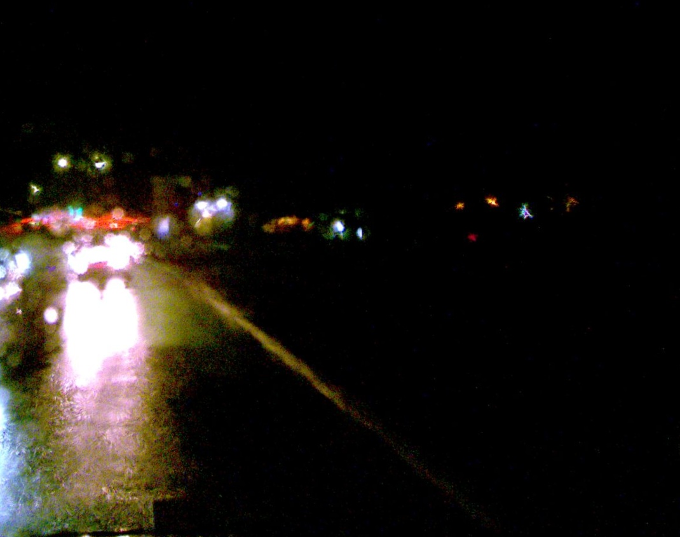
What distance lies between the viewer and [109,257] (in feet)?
62.6

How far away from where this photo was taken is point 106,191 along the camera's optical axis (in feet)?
215

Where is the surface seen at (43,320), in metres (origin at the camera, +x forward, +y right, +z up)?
(10.24, -5.62, -1.07)

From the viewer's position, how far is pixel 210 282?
52.2 feet

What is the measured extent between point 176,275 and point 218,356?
40.2 feet

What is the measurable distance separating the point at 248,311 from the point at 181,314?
1.43 metres

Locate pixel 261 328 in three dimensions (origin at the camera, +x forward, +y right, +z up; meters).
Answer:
(9.10, -1.19, -0.93)

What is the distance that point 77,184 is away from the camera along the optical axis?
7043 cm

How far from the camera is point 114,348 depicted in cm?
800

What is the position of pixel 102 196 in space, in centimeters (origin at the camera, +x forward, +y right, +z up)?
(6366, -2725, 838)

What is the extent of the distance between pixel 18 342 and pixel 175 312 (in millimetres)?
3745

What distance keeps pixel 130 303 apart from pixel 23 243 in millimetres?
21962

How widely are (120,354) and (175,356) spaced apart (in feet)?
2.49

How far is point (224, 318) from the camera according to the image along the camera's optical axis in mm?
10839

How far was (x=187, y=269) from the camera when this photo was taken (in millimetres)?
21144

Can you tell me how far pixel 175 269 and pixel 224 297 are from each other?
8940mm

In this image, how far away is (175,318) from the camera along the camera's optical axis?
35.2 feet

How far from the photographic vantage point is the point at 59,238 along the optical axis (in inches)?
2745
